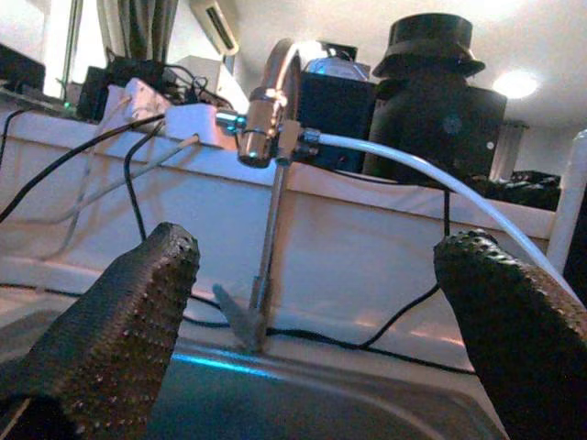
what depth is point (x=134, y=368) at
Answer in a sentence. From the lens, point (x=134, y=368) is about 6.1 centimetres away.
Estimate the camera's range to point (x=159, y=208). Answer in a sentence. The scene depth at point (x=159, y=208) is 48.7 centimetres.
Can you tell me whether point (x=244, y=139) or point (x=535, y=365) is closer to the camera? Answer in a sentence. Between point (x=244, y=139) and point (x=535, y=365), the lens is nearest to point (x=535, y=365).
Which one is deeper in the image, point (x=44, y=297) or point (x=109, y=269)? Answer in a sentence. Ranking point (x=109, y=269) and point (x=44, y=297) by depth, the farther comes out as point (x=44, y=297).
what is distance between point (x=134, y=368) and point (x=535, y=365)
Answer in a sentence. From point (x=134, y=368) to point (x=535, y=365) it is 7.0 centimetres.
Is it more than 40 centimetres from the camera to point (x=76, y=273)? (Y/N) Y
